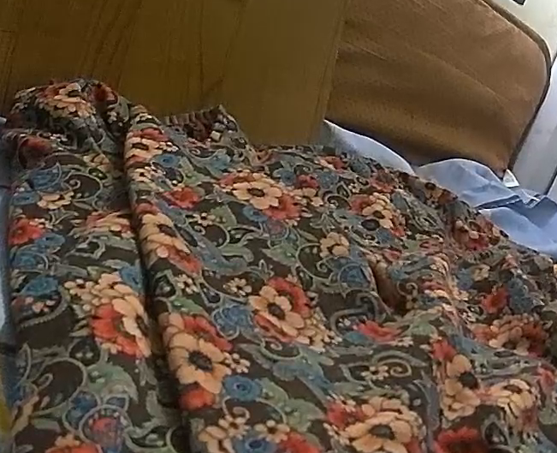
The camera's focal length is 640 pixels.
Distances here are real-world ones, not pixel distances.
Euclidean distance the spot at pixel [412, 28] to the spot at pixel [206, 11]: 21.0 centimeters
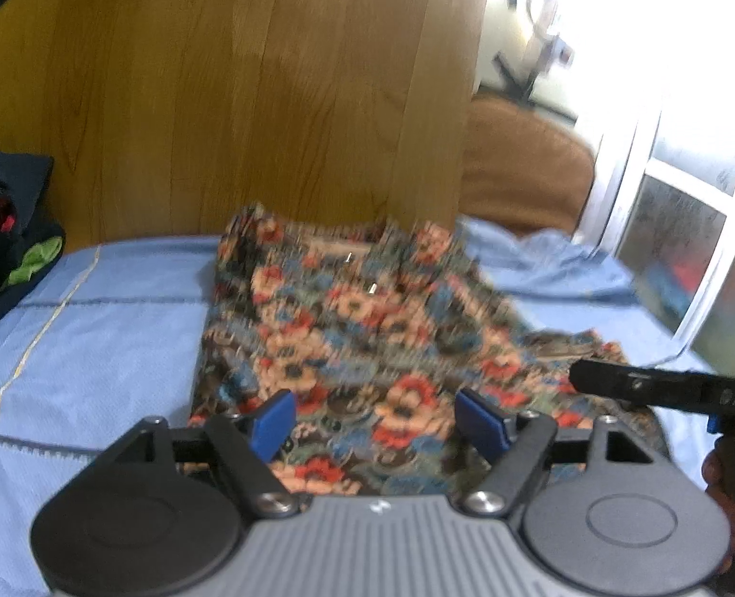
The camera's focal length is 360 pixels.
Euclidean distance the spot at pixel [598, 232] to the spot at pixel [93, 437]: 83.6 centimeters
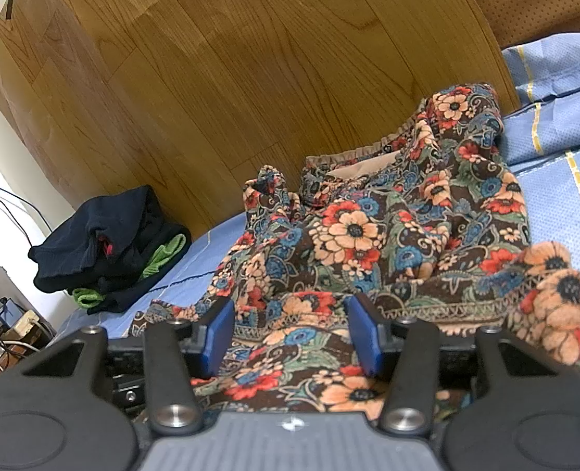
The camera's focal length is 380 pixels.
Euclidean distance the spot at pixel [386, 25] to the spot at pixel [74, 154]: 57.9 centimeters
